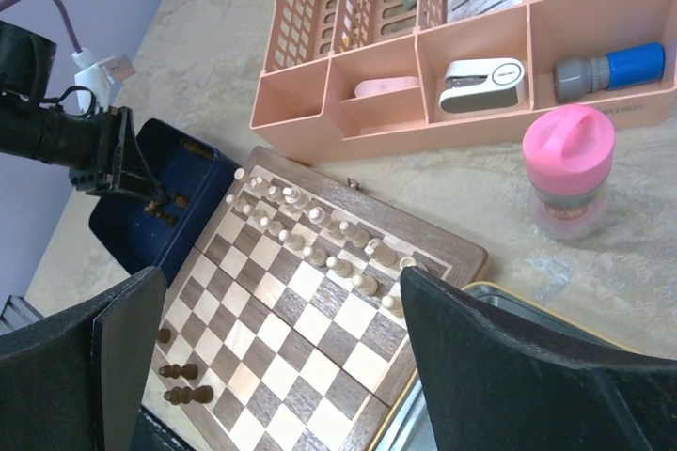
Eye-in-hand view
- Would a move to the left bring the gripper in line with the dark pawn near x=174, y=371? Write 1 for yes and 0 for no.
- 1
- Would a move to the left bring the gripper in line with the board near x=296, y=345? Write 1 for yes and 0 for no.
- 0
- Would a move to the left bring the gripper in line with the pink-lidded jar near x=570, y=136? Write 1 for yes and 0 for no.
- 0
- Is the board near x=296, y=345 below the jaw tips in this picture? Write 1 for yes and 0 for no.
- 1
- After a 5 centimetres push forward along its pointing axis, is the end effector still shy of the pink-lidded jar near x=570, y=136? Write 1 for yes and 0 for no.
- 1
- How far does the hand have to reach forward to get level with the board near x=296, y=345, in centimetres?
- 7.1 centimetres
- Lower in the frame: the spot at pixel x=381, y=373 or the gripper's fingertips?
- the spot at pixel x=381, y=373
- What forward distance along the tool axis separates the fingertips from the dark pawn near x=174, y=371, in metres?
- 0.065 metres
